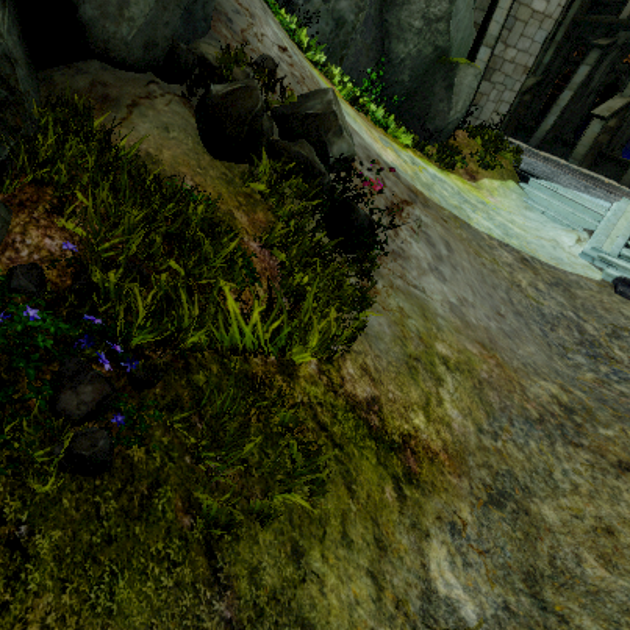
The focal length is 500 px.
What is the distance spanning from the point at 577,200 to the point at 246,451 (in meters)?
12.7

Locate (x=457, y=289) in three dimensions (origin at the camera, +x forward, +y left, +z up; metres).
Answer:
(7.03, -1.83, 0.38)

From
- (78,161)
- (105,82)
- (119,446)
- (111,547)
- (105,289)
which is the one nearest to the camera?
(111,547)

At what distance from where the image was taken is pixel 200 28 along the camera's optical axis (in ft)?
18.3

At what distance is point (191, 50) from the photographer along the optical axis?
494cm

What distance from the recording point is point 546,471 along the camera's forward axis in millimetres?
5228

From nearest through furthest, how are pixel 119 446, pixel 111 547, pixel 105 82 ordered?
pixel 111 547 < pixel 119 446 < pixel 105 82

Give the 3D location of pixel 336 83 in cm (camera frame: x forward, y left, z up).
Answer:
(963, -38, 457)

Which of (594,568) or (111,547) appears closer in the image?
(111,547)

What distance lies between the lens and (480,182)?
1331 centimetres

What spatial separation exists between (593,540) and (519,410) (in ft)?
4.32

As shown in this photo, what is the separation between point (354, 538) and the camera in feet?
11.2

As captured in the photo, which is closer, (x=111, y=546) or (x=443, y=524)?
(x=111, y=546)

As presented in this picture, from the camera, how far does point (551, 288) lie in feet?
30.7

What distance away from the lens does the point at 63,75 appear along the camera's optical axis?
14.3ft

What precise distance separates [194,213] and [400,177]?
18.5ft

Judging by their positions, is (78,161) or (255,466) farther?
(78,161)

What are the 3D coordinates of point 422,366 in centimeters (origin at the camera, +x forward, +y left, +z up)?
(523, -101, -48)

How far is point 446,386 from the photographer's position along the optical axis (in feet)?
17.3

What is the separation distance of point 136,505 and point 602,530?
163 inches

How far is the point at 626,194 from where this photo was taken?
60.1ft

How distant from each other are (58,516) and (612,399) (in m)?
6.66

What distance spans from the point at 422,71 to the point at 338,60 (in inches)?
122
